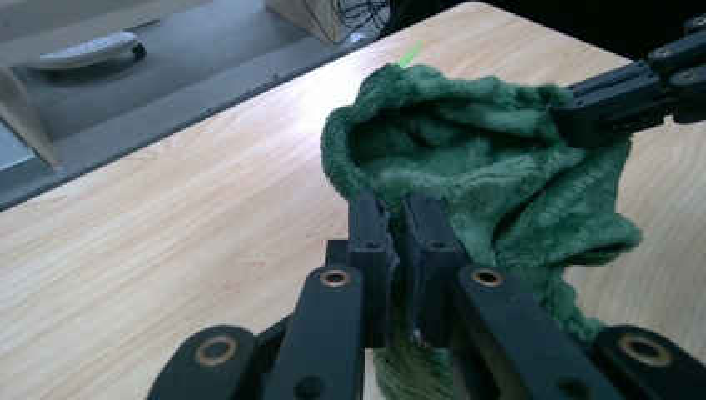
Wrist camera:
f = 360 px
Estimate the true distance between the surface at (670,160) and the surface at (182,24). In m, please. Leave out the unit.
1.934
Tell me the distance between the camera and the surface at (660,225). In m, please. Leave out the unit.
0.282
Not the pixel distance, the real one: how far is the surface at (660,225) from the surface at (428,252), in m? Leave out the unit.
0.304
